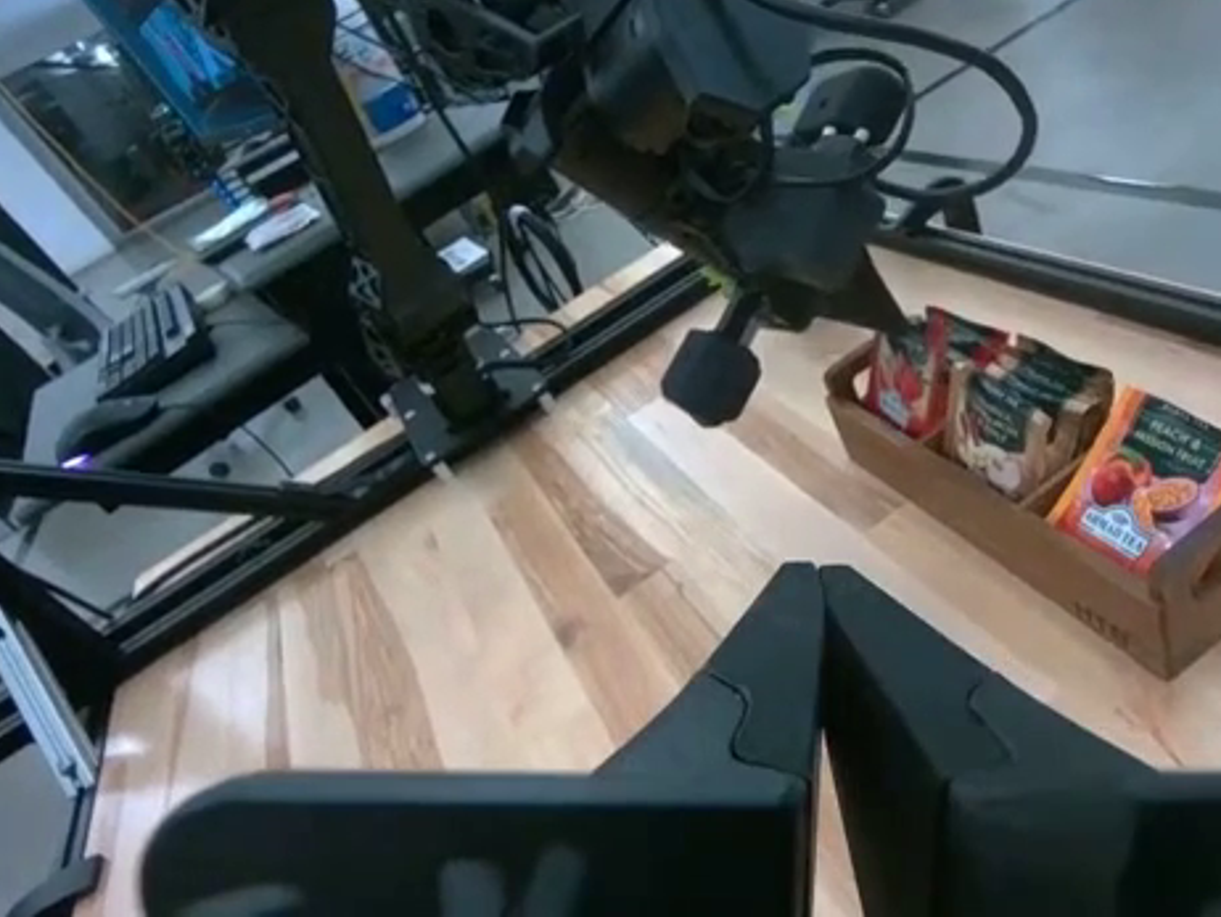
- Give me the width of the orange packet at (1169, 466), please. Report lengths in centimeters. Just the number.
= 5.7
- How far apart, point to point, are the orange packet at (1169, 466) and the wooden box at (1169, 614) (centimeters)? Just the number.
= 6.2
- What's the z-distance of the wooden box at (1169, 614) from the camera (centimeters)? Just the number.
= 33.6
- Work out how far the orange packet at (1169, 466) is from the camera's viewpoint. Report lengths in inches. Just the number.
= 14.0
